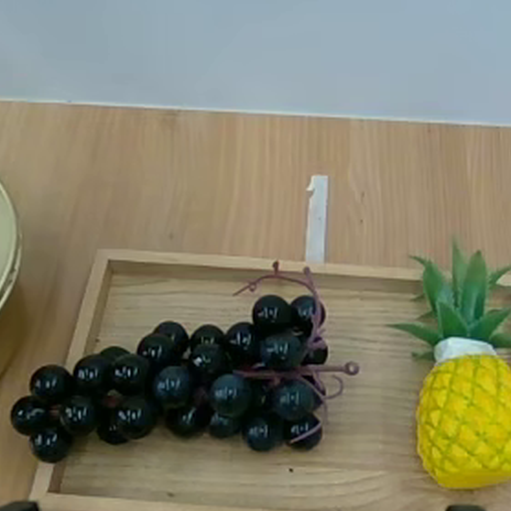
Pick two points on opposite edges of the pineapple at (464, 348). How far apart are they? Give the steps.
Actual size: about 11.3 cm
Edges: (450, 274), (492, 485)
Size in the image = sqrt((492 - 450)^2 + (485 - 274)^2) = 215 px
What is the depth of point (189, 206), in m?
0.477
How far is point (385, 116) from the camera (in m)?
0.518
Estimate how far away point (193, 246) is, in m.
0.460
